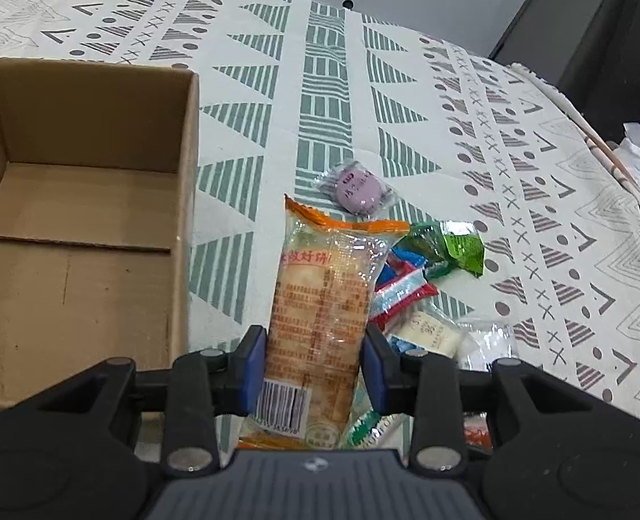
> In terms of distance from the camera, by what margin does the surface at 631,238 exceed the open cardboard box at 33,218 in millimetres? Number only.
189
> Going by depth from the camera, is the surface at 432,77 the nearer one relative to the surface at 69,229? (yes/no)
No.
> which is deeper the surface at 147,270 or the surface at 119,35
surface at 119,35
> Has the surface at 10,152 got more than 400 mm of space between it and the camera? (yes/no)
No.
